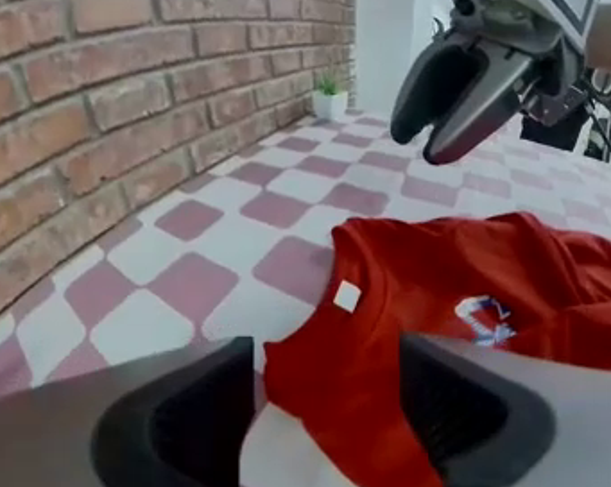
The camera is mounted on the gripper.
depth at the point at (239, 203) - 14.4 in
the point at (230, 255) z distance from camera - 11.5 in
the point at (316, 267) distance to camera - 10.8 in
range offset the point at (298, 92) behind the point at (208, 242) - 11.1 in
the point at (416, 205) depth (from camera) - 13.5 in
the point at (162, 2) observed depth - 10.1 in
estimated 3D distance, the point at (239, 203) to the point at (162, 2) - 11.8 in
